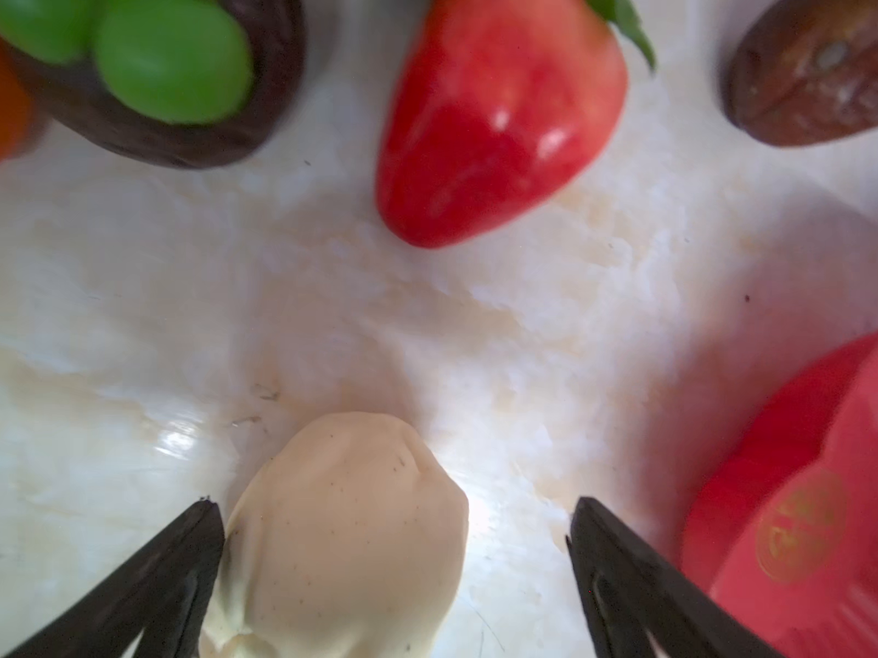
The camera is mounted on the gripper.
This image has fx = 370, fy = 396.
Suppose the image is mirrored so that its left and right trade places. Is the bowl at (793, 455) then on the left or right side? left
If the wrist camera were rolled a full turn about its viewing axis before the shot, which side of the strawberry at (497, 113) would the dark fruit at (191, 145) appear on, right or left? left
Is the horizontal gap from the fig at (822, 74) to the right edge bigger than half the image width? no
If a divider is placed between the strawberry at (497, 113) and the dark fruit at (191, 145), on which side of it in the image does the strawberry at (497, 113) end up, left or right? right
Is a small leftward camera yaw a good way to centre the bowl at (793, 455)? no
